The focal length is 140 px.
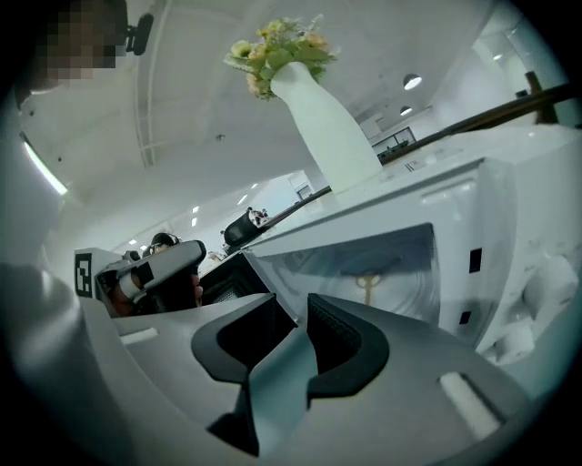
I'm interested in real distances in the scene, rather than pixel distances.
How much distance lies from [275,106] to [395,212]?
3.86 metres

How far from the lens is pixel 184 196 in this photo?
2581 mm

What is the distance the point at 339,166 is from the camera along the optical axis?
19.8 centimetres

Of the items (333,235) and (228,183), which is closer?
(333,235)

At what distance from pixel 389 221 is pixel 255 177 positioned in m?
4.09

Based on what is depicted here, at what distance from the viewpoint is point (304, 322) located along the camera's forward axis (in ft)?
1.01

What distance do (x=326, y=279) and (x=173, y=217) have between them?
3502 mm

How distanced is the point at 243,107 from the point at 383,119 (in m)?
4.88

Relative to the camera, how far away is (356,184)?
0.19 m

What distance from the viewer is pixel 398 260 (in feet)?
0.86

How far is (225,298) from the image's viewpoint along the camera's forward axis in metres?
0.25

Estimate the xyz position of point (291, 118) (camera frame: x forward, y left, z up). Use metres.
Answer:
(3.180, 0.002, 3.027)

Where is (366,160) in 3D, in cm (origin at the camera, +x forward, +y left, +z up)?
(17.3, -11.0, 10.0)

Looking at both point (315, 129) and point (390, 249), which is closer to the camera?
point (315, 129)

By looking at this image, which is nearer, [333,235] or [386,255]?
[333,235]

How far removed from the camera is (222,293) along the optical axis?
0.801ft

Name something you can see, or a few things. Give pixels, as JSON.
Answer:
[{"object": "glass turntable plate", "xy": [405, 273]}]

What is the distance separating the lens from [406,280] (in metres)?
0.21
